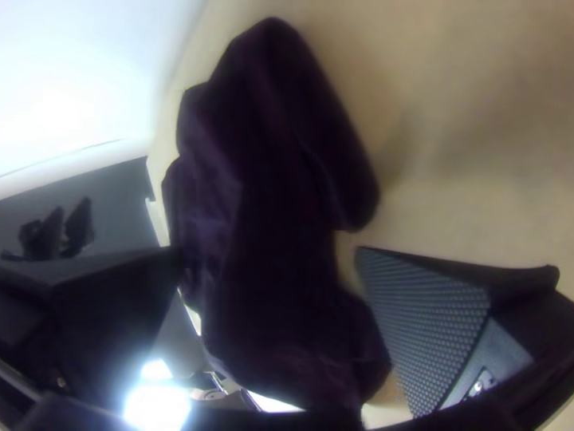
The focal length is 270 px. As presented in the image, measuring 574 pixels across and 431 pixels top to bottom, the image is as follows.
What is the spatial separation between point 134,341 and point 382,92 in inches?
5.05

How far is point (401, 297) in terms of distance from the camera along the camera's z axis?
76 millimetres

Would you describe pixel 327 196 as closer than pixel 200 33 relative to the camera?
Yes

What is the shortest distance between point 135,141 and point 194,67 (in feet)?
4.094

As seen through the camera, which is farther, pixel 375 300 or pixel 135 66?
pixel 135 66

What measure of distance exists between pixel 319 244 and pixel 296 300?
1.37 inches

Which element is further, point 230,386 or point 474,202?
point 230,386

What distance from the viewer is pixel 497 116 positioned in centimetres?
6.6

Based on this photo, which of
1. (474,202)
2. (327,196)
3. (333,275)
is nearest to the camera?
(474,202)

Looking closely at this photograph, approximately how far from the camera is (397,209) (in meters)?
0.117

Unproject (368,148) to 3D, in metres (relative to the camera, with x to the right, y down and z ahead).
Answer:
(0.037, -0.029, 0.118)

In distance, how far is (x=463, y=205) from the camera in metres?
0.089

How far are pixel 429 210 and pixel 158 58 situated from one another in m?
0.720

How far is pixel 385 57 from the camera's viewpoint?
9.2 cm

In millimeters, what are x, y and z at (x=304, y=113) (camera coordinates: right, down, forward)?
(8, -46, 117)

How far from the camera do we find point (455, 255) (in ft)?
0.322

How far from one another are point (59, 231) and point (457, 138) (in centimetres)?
36.4

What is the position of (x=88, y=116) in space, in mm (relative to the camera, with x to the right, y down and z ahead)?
(-675, -317, 702)

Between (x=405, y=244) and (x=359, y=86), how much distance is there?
7.4cm

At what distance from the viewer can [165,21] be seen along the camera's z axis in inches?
16.38

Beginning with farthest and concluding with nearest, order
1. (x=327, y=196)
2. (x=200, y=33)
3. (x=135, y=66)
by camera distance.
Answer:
1. (x=135, y=66)
2. (x=200, y=33)
3. (x=327, y=196)

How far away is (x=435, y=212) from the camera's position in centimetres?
10.1

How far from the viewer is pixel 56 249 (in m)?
0.234
